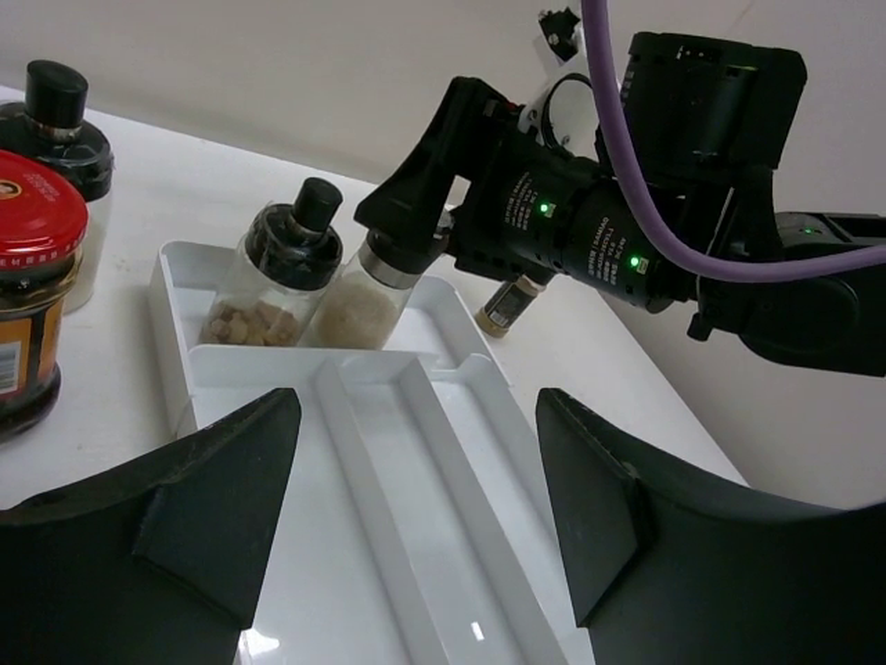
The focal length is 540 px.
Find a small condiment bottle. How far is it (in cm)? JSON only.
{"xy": [287, 259], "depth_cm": 32.0}
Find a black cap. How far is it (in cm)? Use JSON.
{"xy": [57, 90], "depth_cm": 25.8}
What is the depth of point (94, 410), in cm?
30.7
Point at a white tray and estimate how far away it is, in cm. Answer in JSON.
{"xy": [429, 553], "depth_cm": 35.7}
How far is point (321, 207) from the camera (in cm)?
31.5
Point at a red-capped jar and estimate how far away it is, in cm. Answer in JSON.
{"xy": [44, 215], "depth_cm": 21.1}
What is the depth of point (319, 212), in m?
0.32
